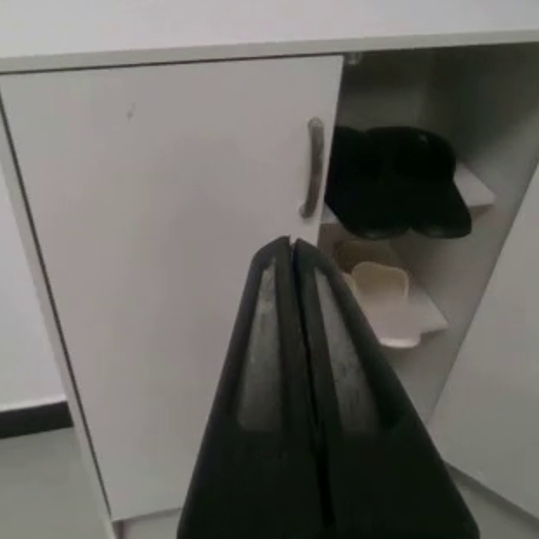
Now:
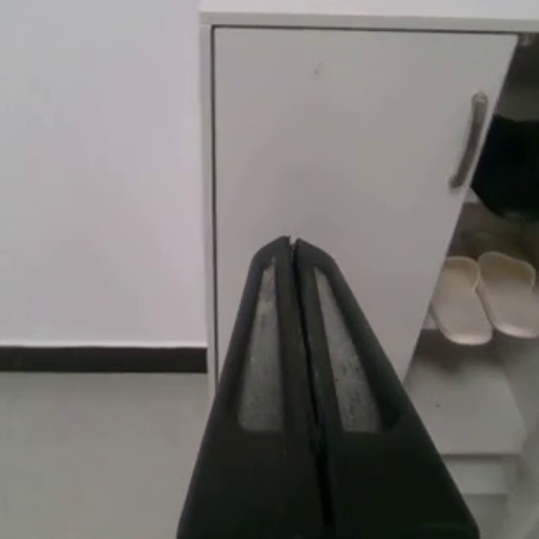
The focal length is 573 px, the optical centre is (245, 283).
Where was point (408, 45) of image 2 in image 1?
[227, 76]
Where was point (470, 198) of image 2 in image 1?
[327, 219]
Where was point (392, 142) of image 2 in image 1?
[231, 179]
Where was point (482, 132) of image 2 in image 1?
[325, 155]
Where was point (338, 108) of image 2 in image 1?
[163, 150]
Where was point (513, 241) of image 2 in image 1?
[383, 246]
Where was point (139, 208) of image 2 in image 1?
out of view
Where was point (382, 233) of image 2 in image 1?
[238, 272]
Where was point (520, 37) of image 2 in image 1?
[346, 57]
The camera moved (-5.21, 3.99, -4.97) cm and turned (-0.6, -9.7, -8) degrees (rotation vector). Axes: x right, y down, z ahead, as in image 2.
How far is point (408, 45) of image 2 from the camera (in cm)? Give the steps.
Same point in image 1: (227, 76)
Lens distortion: small
Corrected for the turn = (227, 76) rotated by (0.6, 9.7, 8) degrees = (354, 73)
Parallax in x = 354 - 408 = -54 px
Pixels from centre = 354 - 245 = 109 px
Depth = (focal length × move right - pixels from centre × move ahead) / parallax = (573 × (-5.21) - 109 × (-4.97)) / (-54) = (-2985.33 - (-541.73)) / (-54) = -2443.6 / (-54) = 45.3 cm
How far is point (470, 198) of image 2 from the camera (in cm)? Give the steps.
Same point in image 1: (327, 219)
Lens distortion: small
Corrected for the turn = (327, 219) rotated by (0.6, 9.7, 8) degrees = (438, 230)
Parallax in x = 438 - 470 = -32 px
Pixels from centre = 438 - 245 = 193 px
Depth = (focal length × move right - pixels from centre × move ahead) / parallax = (573 × (-5.21) - 193 × (-4.97)) / (-32) = (-2985.33 - (-959.21)) / (-32) = -2026.12 / (-32) = 63.3 cm
